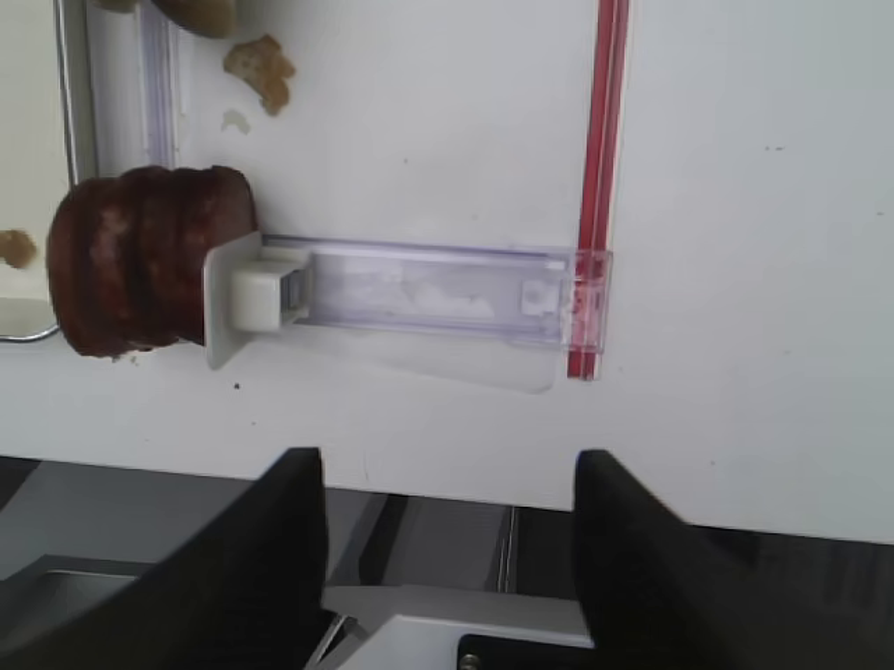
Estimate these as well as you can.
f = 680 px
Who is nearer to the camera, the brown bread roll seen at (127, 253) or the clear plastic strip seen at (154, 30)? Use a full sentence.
Of the brown bread roll seen at (127, 253) and the clear plastic strip seen at (154, 30), the camera is closer to the brown bread roll.
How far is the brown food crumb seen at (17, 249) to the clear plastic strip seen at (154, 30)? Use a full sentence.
distance from the brown food crumb seen at (17, 249) to the clear plastic strip seen at (154, 30) is roughly 0.102 m
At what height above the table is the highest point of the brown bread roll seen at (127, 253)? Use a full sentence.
The top of the brown bread roll seen at (127, 253) is 0.061 m above the table.
